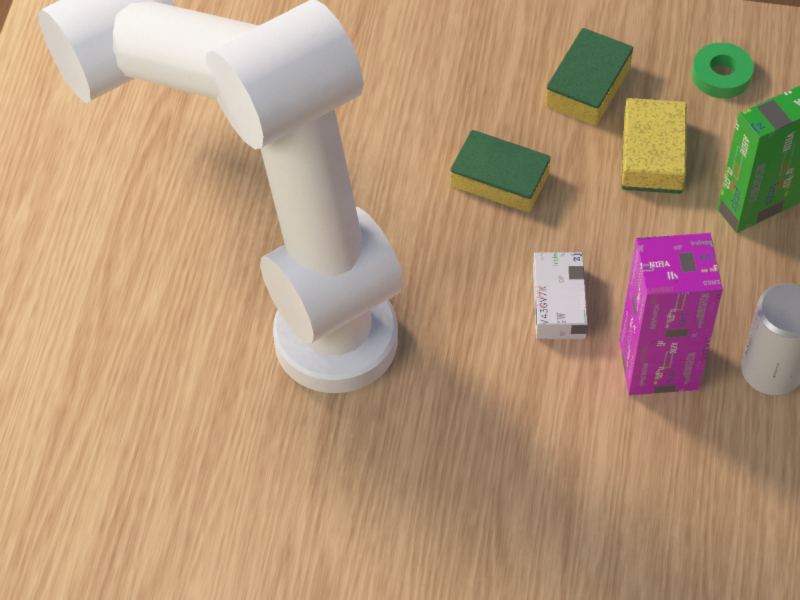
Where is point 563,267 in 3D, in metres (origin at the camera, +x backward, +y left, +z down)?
(-2.033, -0.177, -0.035)

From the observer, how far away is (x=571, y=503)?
1.910 meters

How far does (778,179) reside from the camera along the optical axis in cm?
204.3

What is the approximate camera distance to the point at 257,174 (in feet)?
7.035

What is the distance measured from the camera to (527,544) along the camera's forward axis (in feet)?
6.185

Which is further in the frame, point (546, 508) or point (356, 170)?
point (356, 170)

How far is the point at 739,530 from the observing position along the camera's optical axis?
74.48 inches

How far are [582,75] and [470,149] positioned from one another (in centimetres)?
16.7

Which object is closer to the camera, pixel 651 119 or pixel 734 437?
pixel 734 437

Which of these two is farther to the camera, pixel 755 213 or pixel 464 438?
pixel 755 213

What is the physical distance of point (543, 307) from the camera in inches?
78.93

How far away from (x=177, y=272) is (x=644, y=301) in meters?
0.539

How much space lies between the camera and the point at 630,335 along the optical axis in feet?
6.353

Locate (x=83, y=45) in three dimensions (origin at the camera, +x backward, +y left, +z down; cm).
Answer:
(-178.0, 29.9, -24.1)

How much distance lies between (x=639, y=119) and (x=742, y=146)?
17.6 centimetres

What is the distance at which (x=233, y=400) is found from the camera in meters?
1.980

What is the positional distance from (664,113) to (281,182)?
55.8cm
